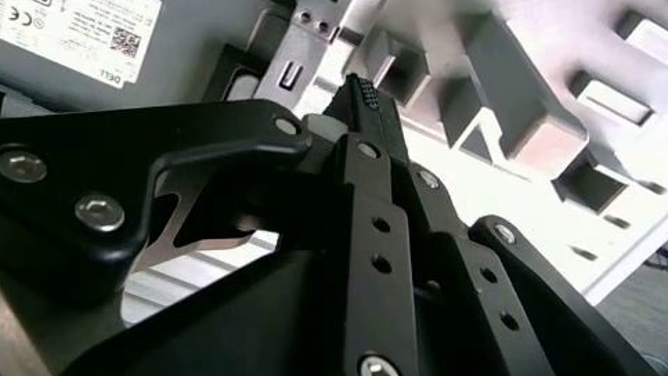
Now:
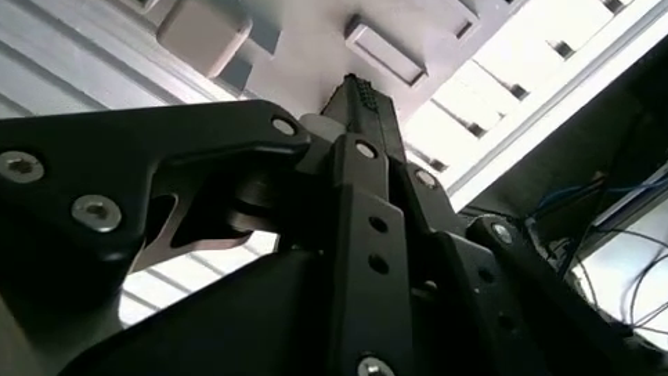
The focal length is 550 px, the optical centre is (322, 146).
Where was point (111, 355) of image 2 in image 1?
on the gripper
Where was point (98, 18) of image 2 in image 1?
hidden
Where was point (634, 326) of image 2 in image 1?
out of view
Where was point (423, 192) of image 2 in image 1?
on the gripper
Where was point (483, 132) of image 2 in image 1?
out of view
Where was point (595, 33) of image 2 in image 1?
out of view
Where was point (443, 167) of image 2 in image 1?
[663, 190]
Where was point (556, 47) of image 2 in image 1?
out of view
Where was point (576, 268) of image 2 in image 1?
out of view
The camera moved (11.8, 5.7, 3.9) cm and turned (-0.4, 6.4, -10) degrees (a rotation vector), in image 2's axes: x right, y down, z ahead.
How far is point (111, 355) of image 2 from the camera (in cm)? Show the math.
Same point in image 1: it moves with the camera, so can't triangulate
Depth by eye ≈ 6.1 cm
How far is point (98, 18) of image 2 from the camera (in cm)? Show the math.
Same point in image 1: hidden, so can't triangulate
Depth by eye ≈ 36.2 cm
